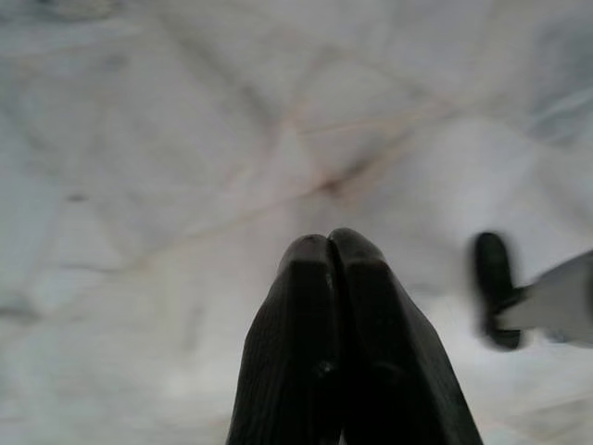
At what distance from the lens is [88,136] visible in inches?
30.88

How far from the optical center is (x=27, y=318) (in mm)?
792

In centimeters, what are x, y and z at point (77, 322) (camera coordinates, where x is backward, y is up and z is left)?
(-78.3, -21.2, 46.7)

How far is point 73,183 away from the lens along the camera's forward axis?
78.7 centimetres

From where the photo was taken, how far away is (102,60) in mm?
781

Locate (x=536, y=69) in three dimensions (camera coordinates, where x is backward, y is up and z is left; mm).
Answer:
(-715, 289, -454)

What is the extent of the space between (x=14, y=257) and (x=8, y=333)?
162mm

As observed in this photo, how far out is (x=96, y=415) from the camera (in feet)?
2.564

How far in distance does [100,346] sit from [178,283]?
221 millimetres

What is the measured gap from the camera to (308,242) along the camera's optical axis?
0.087m

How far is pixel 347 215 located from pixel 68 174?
1.948 feet

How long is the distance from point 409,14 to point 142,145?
1.955 ft

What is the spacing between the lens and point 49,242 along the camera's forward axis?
2.593 ft

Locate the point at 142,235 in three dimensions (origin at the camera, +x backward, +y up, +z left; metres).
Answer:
(-0.769, -0.029, 0.323)

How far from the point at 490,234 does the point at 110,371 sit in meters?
0.765

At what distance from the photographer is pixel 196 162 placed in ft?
2.490

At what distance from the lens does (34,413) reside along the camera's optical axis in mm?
792
